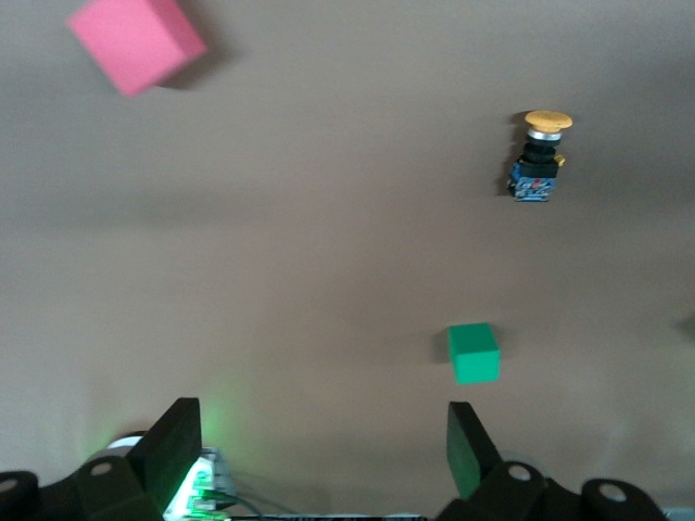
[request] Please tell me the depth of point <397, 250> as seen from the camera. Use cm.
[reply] Approx. 46.5 cm.
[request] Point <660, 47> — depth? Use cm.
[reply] Approx. 35.9 cm.
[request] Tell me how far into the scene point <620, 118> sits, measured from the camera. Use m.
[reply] Approx. 0.390 m.
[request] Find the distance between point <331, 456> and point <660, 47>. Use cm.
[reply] Approx. 64.8 cm.
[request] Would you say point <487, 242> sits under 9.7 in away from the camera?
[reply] No.
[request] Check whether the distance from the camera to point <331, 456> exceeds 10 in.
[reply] Yes.
